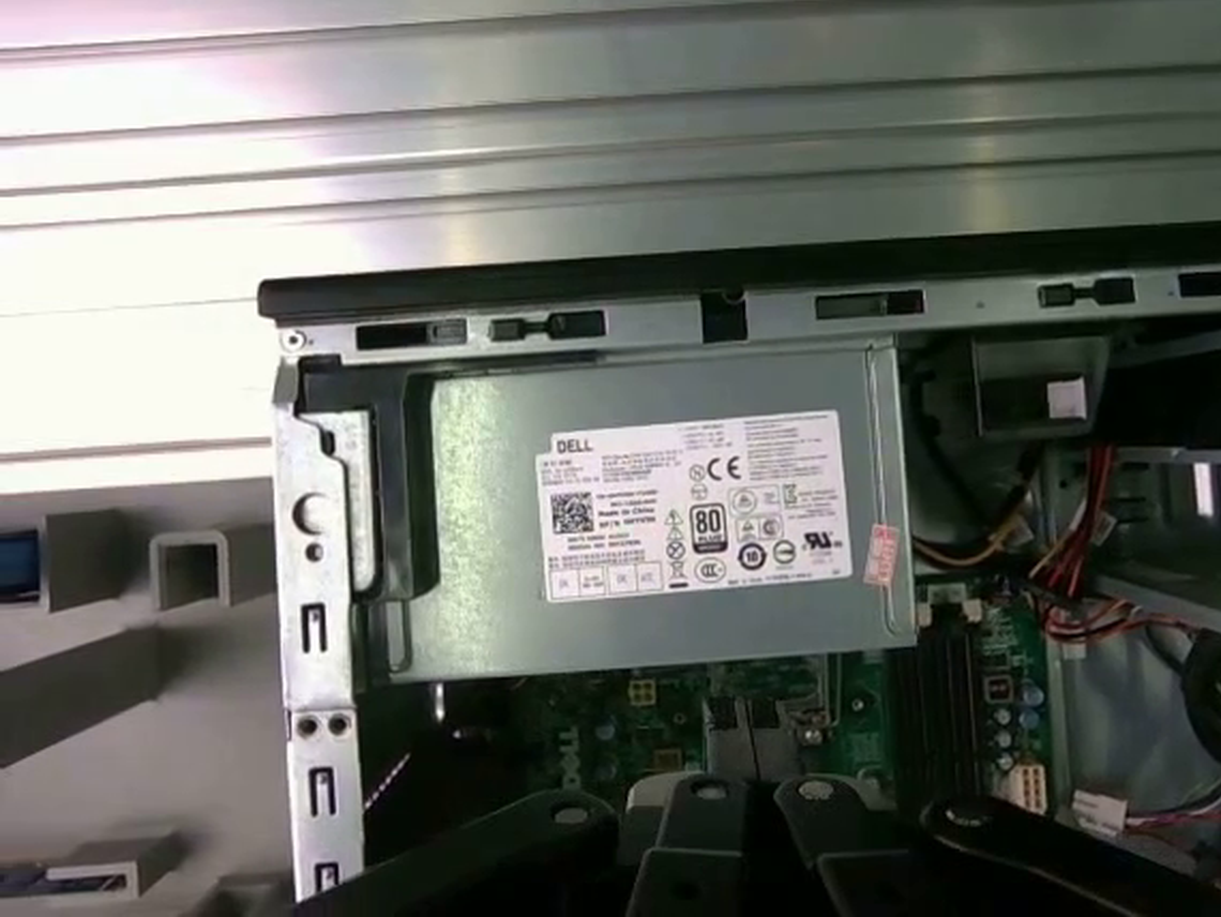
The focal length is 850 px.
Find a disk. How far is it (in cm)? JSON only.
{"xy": [11, 564], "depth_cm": 31.5}
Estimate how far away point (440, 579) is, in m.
0.212
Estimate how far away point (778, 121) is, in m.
0.381
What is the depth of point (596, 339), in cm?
20.6
